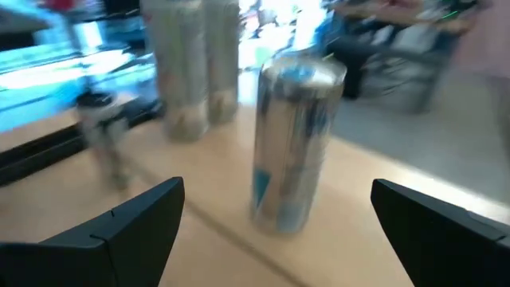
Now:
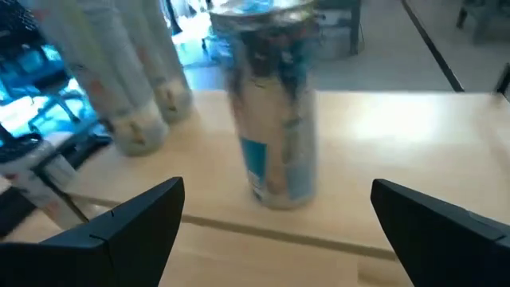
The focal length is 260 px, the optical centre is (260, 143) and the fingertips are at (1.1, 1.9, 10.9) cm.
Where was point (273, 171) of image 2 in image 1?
[270, 199]
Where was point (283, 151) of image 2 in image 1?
[282, 186]
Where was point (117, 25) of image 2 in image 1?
[199, 39]
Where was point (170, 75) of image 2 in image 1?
[227, 85]
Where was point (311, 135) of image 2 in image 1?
[311, 182]
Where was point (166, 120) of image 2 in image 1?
[209, 120]
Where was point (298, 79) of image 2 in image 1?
[312, 137]
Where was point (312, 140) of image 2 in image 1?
[312, 186]
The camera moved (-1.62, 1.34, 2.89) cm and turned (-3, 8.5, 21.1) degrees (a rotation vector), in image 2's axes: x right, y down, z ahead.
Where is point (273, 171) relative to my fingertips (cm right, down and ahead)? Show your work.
In image 1: (270, 199)
Lens distortion: small
With the camera's turn undone = (270, 199) rotated by (3, -8.5, -21.1) degrees = (249, 185)
Shift in x = 249 - 273 = -24 px
Pixels from centre = 249 - 260 = -11 px
Depth = (focal length · move right - pixels from centre · move ahead) / shift = (260 · (-1.62) - (-11) · 2.89) / (-24) = (-421.2 - (-31.79)) / (-24) = -389.41 / (-24) = 16.2 cm
Right of the camera = (x - centre x) · depth / focal length = (273 - 260) · 16.2 / 260 = 0.8 cm
Down from the camera = (y - centre y) · depth / focal length = (171 - 143) · 16.2 / 260 = 1.7 cm
Offset = (right, down, depth) - fingertips = (0.8, 1.7, 16.2) - (1.1, 1.9, 10.9) = (-0.3, -0.2, 5.3) cm
Between the fingers? no
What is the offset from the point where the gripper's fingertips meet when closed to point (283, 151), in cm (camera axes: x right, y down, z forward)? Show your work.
In image 1: (282, 186)
Lens distortion: small
With the camera's turn undone = (282, 186) rotated by (3, -8.5, -21.1) degrees = (256, 169)
Shift in x = 256 - 283 = -27 px
Pixels from centre = 256 - 260 = -4 px
Depth = (focal length · move right - pixels from centre · move ahead) / shift = (260 · (-1.62) - (-4) · 2.89) / (-27) = (-421.2 - (-11.56)) / (-27) = -409.64 / (-27) = 15.2 cm
Right of the camera = (x - centre x) · depth / focal length = (283 - 260) · 15.2 / 260 = 1.3 cm
Down from the camera = (y - centre y) · depth / focal length = (151 - 143) · 15.2 / 260 = 0.5 cm
Offset = (right, down, depth) - fingertips = (1.3, 0.5, 15.2) - (1.1, 1.9, 10.9) = (0.2, -1.4, 4.3) cm
Between the fingers? no
